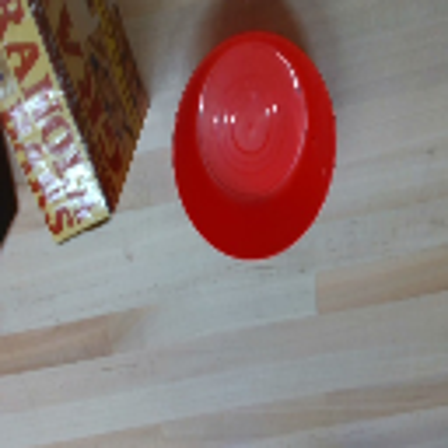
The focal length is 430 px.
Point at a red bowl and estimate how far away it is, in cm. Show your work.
Pixel: (236, 183)
Endpoints: (176, 145), (334, 145)
Apparent size = 334 - 176 = 158 px
Real size: about 11.6 cm
Distance = focal length * real size / apparent size = 430 * 11.6 / 158 = 31.6 cm
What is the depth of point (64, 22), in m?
0.222
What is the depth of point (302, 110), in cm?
33.0
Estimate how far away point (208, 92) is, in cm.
32.4
